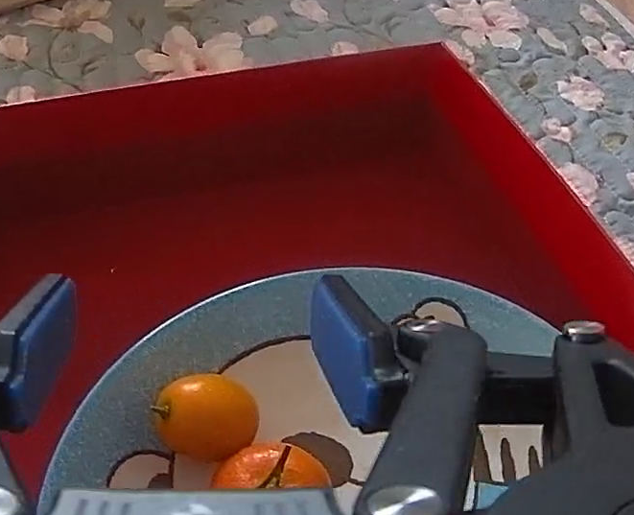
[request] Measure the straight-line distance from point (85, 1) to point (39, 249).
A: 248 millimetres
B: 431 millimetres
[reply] A
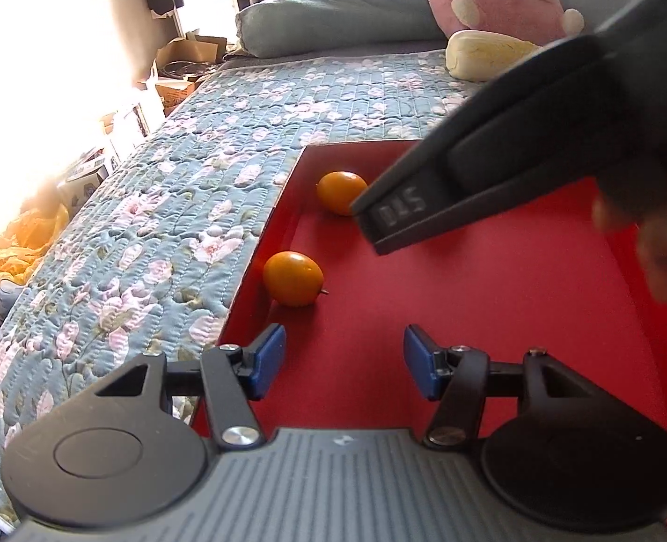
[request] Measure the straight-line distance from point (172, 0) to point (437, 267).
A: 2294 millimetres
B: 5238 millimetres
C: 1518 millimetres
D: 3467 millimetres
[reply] A
